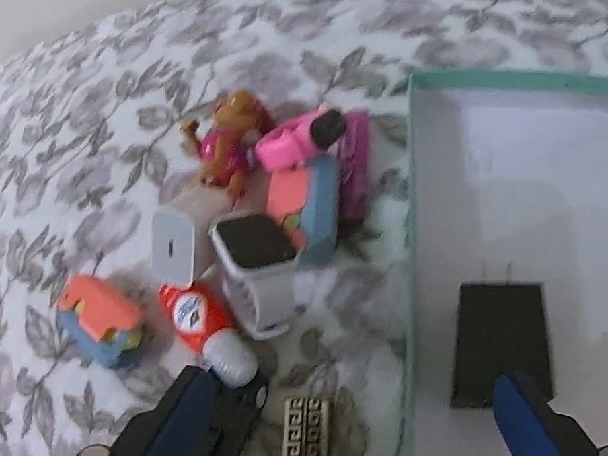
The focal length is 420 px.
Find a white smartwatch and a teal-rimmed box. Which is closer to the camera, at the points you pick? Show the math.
White smartwatch: at (258, 255), depth ≈ 18.1 cm
Teal-rimmed box: at (444, 79), depth ≈ 23.2 cm
Comparison: 18.1 < 23.2
Answer: white smartwatch
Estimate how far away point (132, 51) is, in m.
0.375
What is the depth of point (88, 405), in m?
0.205
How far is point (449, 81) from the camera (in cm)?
23.3
